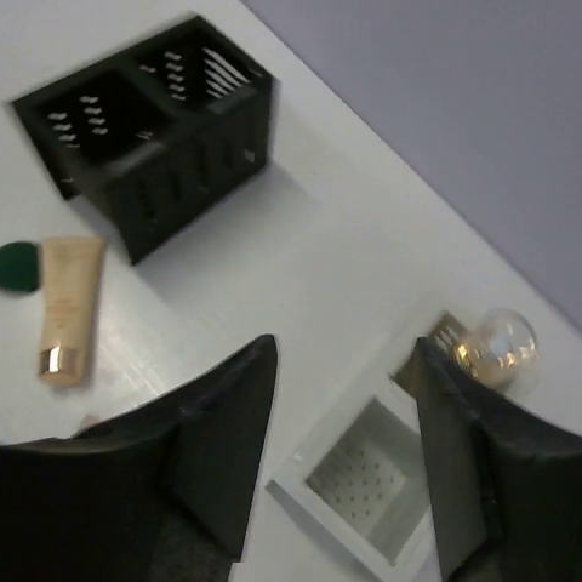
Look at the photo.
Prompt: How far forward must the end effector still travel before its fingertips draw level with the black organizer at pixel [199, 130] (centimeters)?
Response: About 26.9 cm, forward only.

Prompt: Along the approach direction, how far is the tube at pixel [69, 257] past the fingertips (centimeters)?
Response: 21.9 cm.

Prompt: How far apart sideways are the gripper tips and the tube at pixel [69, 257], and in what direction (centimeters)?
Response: I'd say 26.6 cm left.

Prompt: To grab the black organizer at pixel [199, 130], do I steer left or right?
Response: For the black organizer at pixel [199, 130], it's left.

